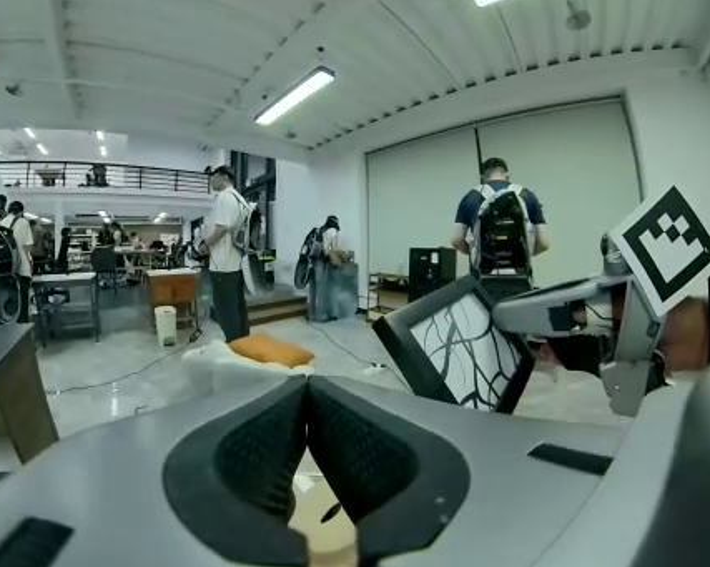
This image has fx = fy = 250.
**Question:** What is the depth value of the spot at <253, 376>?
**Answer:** ~1.3 m.

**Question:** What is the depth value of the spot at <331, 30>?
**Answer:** ~1.5 m.

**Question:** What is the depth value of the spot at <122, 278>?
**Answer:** ~3.8 m.

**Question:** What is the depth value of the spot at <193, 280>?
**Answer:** ~2.8 m.

